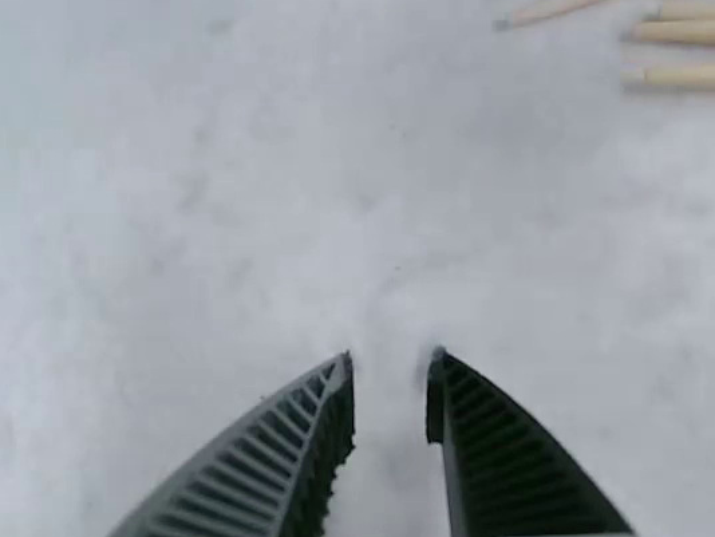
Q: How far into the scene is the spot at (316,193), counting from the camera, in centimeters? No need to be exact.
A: About 16 centimeters
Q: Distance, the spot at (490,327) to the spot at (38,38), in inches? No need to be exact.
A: About 7 inches
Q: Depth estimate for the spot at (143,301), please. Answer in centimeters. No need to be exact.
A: About 18 centimeters
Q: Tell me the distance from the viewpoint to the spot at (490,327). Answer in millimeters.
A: About 141 millimeters
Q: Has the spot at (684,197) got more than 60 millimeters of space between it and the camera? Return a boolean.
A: True
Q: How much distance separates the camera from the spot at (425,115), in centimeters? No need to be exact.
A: About 16 centimeters
